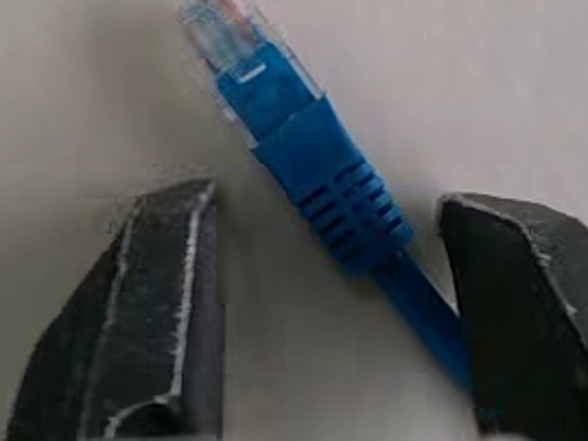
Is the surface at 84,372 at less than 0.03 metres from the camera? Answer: no
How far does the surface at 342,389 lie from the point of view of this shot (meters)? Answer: around 0.113 metres
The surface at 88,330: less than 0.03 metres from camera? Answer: no
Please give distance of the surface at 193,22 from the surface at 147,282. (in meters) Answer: around 0.038 metres
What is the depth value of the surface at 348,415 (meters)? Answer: around 0.113 metres
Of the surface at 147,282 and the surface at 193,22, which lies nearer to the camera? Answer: the surface at 147,282
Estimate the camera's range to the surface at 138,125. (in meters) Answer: around 0.110 metres
